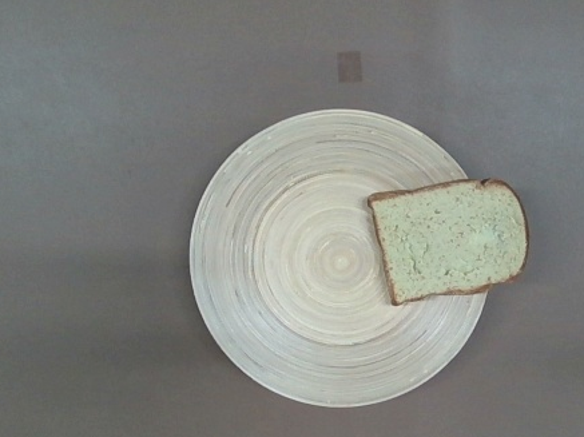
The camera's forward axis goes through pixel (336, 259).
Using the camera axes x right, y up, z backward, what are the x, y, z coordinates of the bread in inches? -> (4.3, 0.7, -19.6)
